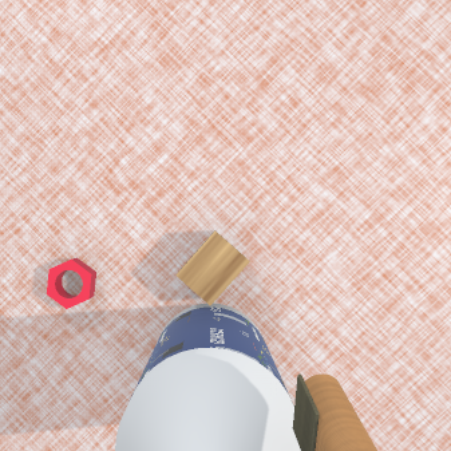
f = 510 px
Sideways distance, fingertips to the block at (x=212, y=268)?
Estimate: 4.1 centimetres right.
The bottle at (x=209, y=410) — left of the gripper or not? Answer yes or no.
no
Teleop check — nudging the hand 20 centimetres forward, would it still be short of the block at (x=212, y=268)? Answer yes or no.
no
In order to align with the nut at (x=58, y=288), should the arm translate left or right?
From what I can see, left.
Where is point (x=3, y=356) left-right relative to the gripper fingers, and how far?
Close to 8.4 centimetres left.
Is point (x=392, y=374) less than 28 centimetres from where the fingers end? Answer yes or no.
yes
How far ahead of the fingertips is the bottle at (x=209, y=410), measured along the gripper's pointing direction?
1.0 centimetres in the pointing direction.
